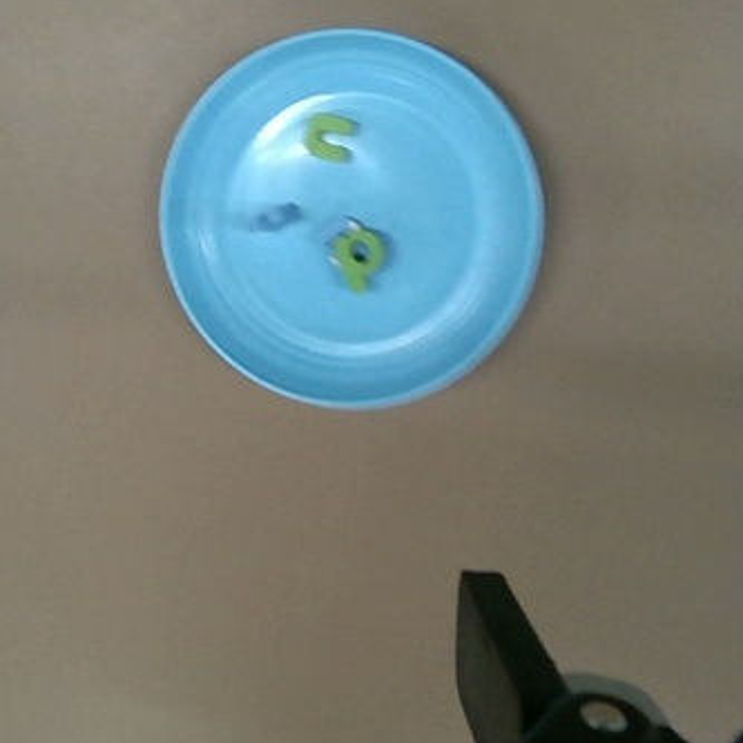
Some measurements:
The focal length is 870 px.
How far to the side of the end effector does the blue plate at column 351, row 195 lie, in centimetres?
right by 6
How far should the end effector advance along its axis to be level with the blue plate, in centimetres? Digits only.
32
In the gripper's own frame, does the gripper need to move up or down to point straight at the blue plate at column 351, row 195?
up
